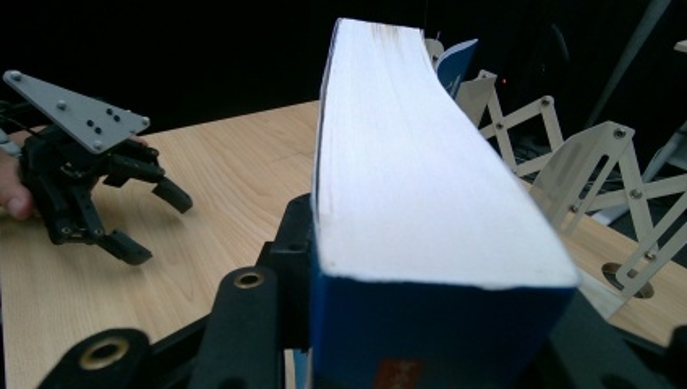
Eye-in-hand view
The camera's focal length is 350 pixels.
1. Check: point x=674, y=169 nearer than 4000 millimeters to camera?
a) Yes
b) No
a
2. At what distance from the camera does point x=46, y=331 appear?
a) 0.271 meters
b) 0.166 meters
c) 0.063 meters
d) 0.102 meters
a
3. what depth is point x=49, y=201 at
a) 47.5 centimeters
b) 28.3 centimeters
b
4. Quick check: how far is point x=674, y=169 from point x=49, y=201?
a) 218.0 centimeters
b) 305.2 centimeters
a
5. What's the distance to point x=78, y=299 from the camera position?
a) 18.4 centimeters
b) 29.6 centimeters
b
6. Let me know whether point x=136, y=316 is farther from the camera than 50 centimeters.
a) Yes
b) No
b
